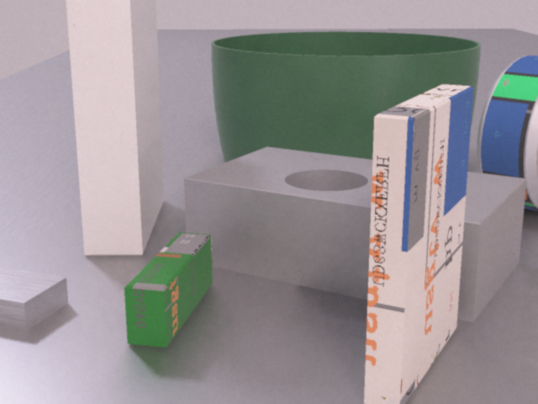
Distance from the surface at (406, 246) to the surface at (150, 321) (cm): 10.4
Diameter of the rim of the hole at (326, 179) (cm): 3.8
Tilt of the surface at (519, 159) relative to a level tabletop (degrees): 84
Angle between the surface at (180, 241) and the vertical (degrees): 90
